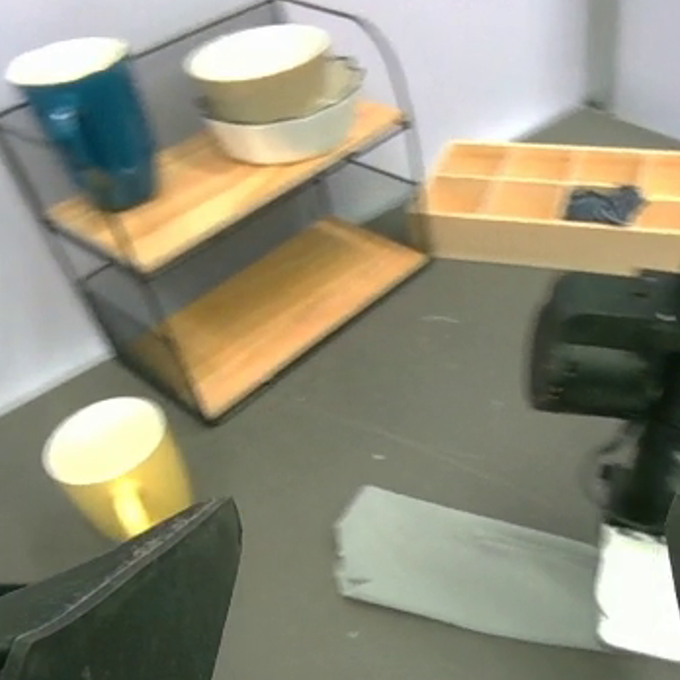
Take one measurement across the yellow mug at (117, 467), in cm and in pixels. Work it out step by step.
True size ≈ 7.6 cm
Edges: (67, 493), (172, 440)
Size in pixels = √((172 - 67)² + (493 - 440)²) = 118 px
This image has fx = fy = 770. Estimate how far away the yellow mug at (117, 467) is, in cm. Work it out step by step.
Distance from the camera = focal length × true size / size in pixels = 770 × 7.6 / 118 = 49.6 cm
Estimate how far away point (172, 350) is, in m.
0.61
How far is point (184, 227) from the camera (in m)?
0.59
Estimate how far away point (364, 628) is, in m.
0.52
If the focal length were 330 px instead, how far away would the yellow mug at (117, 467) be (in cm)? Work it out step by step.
Distance from the camera = focal length × true size / size in pixels = 330 × 7.6 / 118 = 21.3 cm
